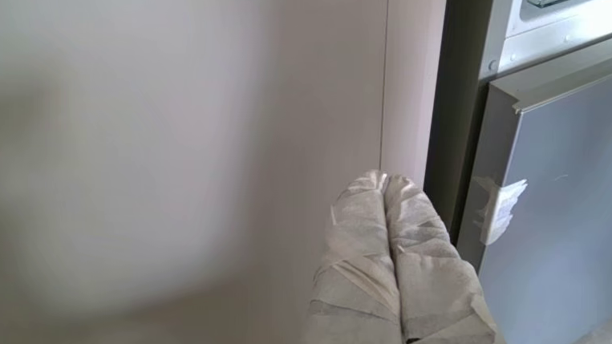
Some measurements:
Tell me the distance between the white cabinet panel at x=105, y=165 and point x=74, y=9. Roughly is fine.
5 inches
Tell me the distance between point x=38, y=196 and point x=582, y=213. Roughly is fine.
26 inches
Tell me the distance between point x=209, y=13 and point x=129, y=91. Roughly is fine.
3 inches
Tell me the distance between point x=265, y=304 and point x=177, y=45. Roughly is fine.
13 inches
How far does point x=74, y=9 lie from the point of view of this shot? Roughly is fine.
14 inches
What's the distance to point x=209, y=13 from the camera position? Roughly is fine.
15 inches
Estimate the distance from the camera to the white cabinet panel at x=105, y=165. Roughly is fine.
16 inches
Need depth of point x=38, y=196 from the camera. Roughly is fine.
16 inches
